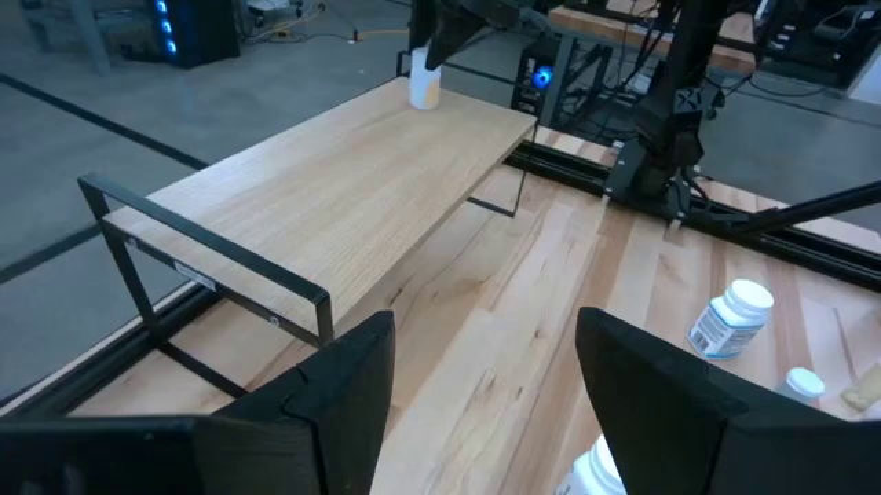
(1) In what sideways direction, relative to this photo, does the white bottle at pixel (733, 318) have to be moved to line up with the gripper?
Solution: left
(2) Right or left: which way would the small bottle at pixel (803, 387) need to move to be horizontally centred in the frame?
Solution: left
